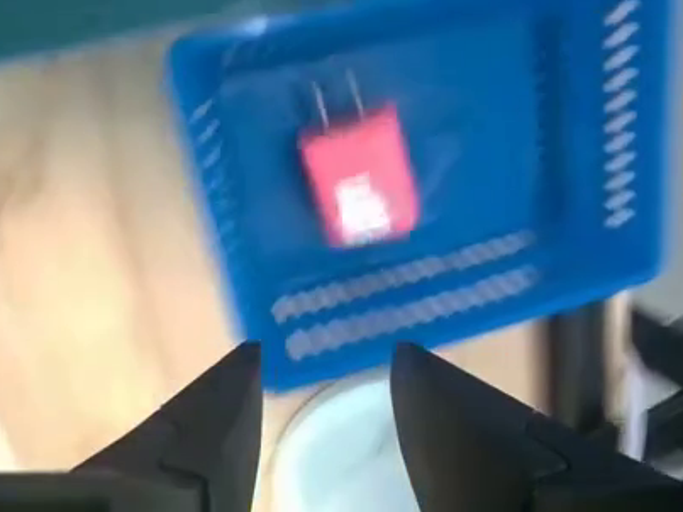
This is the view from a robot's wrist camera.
**Point (292, 117) — depth (meters)?**
about 0.206 meters

**Point (600, 233) — depth (meters)?**
about 0.209 meters

**Point (21, 100) — depth (meters)?**
about 0.179 meters

**Point (597, 294) — depth (meters)?**
about 0.201 meters

**Point (136, 34) — depth (meters)?**
about 0.180 meters

**Point (360, 172) — depth (meters)?**
about 0.186 meters

**Is point (51, 443) less than 0.3 meters from the camera?**
yes

**Estimate how far point (136, 34) lies from point (21, 100) in the physical scene. (in meters)**
about 0.046 meters

